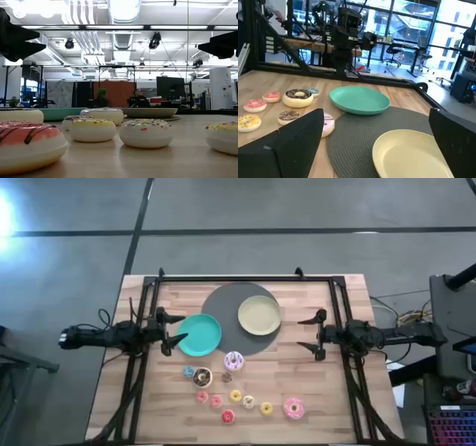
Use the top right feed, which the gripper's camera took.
Prompt: From the tips of the fingers, how far forward along the approach axis is the brown-iced donut seen at (297, 97)? Report lengths in millimeters. No need to be exact.
Response: 322 millimetres.

Prompt: How far should you strafe to line up with the brown-iced donut seen at (297, 97)? Report lengths in millimeters. No need to be exact.
Response: Left by 201 millimetres.

